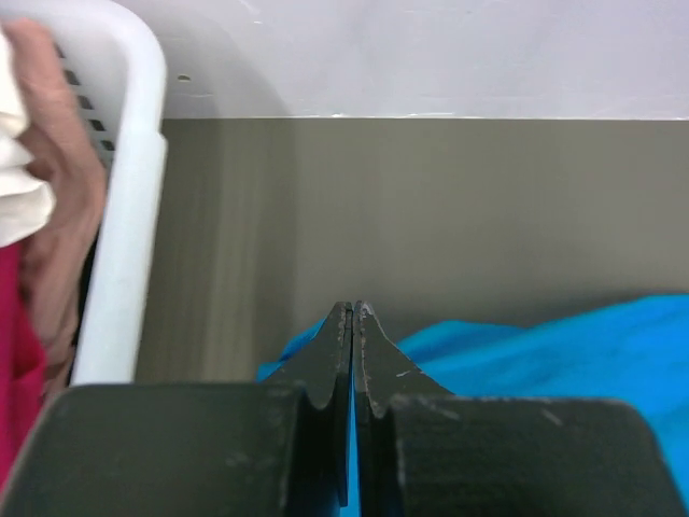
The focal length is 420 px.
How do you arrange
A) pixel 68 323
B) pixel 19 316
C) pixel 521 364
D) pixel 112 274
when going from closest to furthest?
pixel 112 274 → pixel 19 316 → pixel 68 323 → pixel 521 364

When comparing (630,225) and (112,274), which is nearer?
(112,274)

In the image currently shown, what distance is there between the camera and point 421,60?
0.769 ft

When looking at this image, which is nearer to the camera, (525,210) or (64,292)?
(64,292)

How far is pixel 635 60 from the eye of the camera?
241 millimetres

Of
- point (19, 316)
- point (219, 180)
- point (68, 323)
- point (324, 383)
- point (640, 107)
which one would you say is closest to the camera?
point (324, 383)

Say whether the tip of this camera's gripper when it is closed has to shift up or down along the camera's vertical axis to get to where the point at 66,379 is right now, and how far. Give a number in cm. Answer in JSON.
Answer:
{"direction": "down", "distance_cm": 3.9}

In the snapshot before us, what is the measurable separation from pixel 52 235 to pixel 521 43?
25.3 cm

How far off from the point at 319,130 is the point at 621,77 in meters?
0.190

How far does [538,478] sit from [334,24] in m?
0.222

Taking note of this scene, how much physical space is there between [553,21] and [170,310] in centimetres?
25.5

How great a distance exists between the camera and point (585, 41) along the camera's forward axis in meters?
0.225

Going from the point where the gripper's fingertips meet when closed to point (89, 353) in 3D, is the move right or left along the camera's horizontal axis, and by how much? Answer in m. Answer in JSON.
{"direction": "left", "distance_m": 0.082}

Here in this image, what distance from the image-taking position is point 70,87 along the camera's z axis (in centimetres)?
18.5

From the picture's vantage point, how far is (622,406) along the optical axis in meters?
0.033

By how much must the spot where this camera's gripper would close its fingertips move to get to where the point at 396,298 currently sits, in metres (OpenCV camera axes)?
(0.026, 0.004, 0.098)

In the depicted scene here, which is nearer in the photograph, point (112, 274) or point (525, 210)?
point (112, 274)

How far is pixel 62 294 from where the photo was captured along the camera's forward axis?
19.0 centimetres

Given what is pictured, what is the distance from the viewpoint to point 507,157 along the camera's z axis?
0.914ft

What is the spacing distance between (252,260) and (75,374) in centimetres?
12.8

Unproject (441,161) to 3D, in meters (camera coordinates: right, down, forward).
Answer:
(0.060, -0.064, 0.275)

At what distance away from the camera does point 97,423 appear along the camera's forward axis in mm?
33

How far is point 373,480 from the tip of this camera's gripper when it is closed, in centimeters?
9.1

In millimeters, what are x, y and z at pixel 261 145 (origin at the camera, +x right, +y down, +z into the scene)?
(-57, -73, 270)

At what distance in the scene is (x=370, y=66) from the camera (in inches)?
9.31

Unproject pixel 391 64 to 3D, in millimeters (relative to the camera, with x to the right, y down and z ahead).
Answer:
(23, -110, 235)

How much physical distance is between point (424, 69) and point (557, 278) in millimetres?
148
